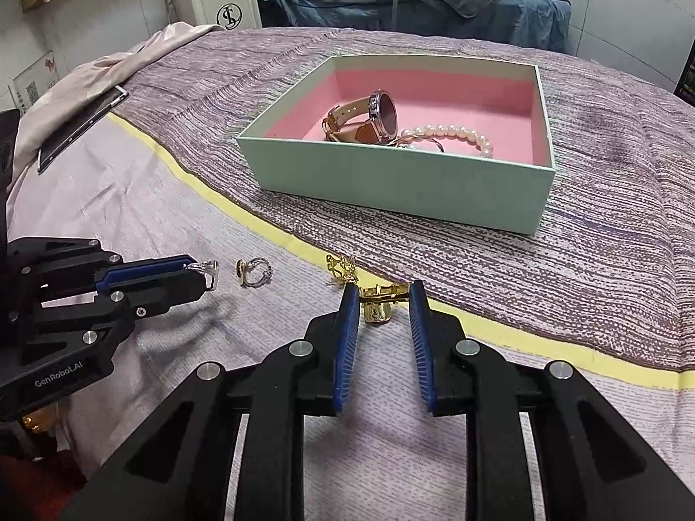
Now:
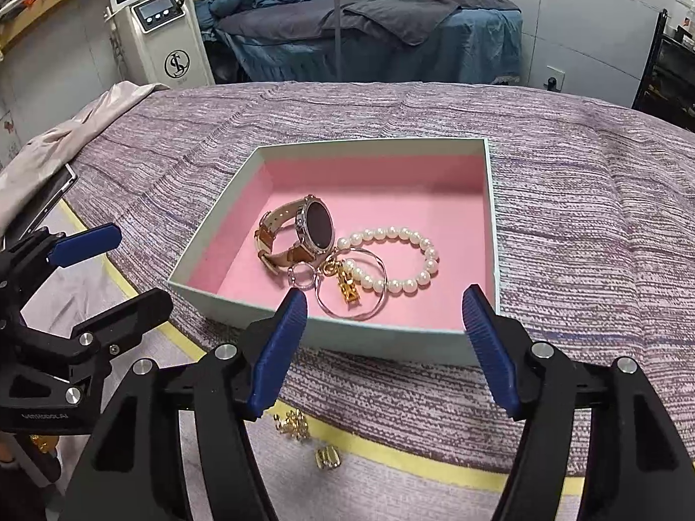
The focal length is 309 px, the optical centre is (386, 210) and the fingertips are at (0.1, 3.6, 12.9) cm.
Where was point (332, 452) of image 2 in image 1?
[382, 308]
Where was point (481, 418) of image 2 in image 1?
[532, 281]
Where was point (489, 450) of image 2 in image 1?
[540, 313]
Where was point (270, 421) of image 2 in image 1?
[317, 274]
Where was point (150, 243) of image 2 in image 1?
[208, 135]
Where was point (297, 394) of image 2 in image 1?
[350, 247]
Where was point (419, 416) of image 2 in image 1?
[473, 273]
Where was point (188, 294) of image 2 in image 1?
[257, 148]
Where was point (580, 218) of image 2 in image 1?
[614, 146]
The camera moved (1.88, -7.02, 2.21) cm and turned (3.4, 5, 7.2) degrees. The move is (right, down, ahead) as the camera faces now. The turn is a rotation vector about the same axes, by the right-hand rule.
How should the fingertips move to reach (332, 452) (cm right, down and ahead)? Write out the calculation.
Same point in image 1: (382, 308)
Lens distortion: too large to triangulate
Estimated depth ≈ 12.1 cm
Right of the camera ≈ -2.8 cm
Down from the camera ≈ 12.5 cm
From the fingertips = (right, down, depth) - fingertips = (-2.8, 12.5, 12.1) - (0.1, 3.6, 12.9) = (-2.9, 8.9, -0.8) cm
Between the fingers? no
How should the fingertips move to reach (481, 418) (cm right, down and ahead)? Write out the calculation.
Same point in image 1: (532, 281)
Lens distortion: too large to triangulate
Estimated depth ≈ 12.6 cm
Right of the camera ≈ 4.9 cm
Down from the camera ≈ 10.6 cm
From the fingertips = (right, down, depth) - fingertips = (4.9, 10.6, 12.6) - (0.1, 3.6, 12.9) = (4.8, 7.0, -0.3) cm
Between the fingers? no
